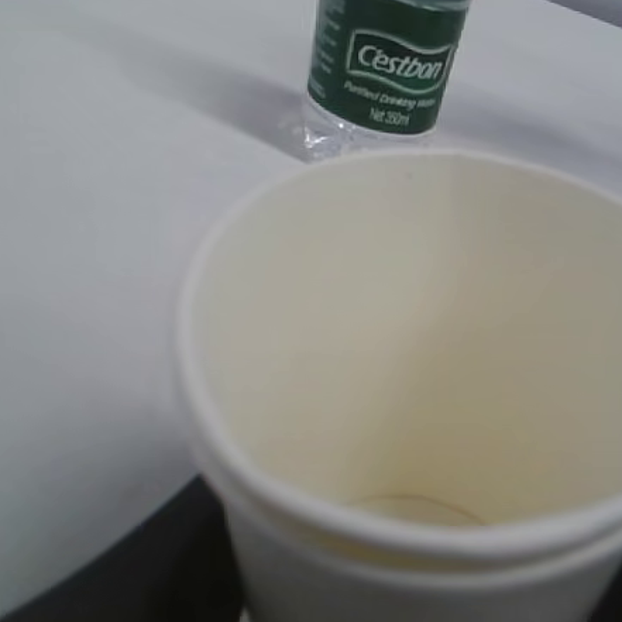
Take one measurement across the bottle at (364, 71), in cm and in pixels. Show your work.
Actual size ≈ 5.8 cm
Edges: (309, 71), (449, 71)
Size in the image = 449 − 309 = 140 px
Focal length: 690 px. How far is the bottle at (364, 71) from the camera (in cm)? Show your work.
Distance from the camera = focal length × actual size / size in the image = 690 × 5.8 / 140 = 28.6 cm
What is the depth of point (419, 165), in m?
0.103
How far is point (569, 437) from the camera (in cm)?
11.6
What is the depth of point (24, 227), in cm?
22.8
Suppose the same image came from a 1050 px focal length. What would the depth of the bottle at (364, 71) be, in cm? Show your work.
Distance from the camera = focal length × actual size / size in the image = 1050 × 5.8 / 140 = 43.5 cm
